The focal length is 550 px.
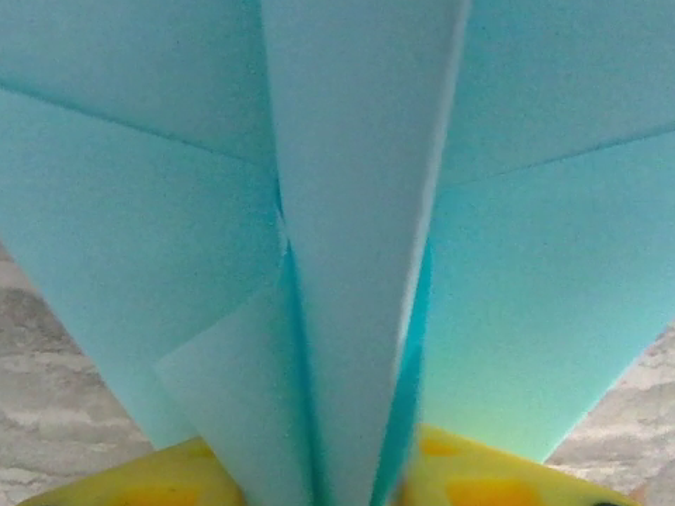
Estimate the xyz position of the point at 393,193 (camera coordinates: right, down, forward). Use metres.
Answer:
(0.007, -0.007, 0.066)

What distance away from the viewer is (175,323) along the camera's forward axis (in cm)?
7.7

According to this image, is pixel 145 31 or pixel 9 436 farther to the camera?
pixel 9 436

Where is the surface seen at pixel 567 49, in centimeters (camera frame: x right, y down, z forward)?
(3.1, -2.8, 7.5)

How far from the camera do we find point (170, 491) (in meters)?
0.070

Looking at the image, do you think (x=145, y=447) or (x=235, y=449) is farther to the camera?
(x=145, y=447)

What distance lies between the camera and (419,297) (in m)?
0.068

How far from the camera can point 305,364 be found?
0.225 feet

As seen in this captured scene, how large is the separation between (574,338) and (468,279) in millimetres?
20

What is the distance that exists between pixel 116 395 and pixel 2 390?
19mm

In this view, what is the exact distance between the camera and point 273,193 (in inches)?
2.88

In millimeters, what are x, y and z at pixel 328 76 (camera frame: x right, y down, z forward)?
(-1, -21, 65)

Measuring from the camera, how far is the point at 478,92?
0.248ft

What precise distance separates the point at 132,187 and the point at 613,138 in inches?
2.65

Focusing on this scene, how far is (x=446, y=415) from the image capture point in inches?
3.53

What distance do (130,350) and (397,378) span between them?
1.57 inches

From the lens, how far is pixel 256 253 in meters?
0.074

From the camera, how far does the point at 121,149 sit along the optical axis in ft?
0.236
